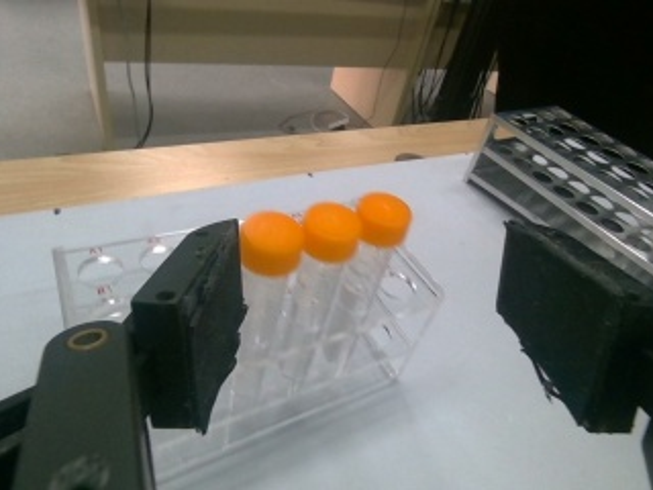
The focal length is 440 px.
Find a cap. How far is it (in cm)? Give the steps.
Pixel: (270, 229)
Opposite edges: (272, 211), (272, 274)
Span in the image = 274 - 211 = 63 px
Real span ~ 2.1 cm
Depth = focal length * real span / span in the image = 440 * 2.1 / 63 = 14.7 cm
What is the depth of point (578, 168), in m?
0.34
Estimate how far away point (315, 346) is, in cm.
18.3
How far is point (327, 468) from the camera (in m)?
0.21
